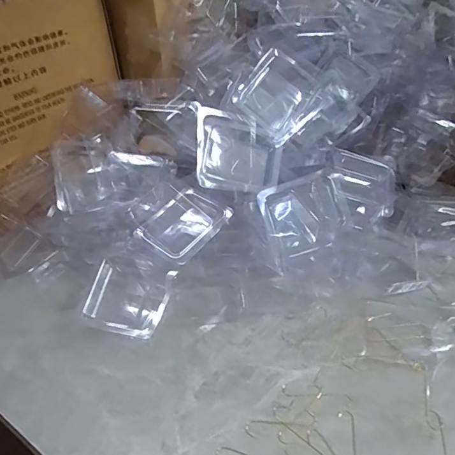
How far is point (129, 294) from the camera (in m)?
0.45
